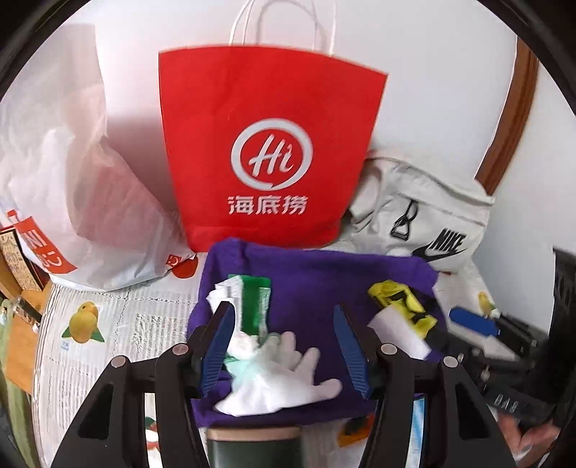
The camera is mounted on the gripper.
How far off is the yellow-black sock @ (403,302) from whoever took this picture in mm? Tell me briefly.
The camera is separated from the yellow-black sock @ (403,302) by 281 millimetres.
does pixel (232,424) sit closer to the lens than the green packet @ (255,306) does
yes
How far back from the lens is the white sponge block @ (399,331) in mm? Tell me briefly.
Seen from the camera, the white sponge block @ (399,331) lies at a depth of 216 millimetres.
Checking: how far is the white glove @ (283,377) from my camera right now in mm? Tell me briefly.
The white glove @ (283,377) appears at a camera distance of 163 millimetres.
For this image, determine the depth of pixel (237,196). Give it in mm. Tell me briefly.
Pixel (237,196) has a depth from the camera of 251 millimetres.
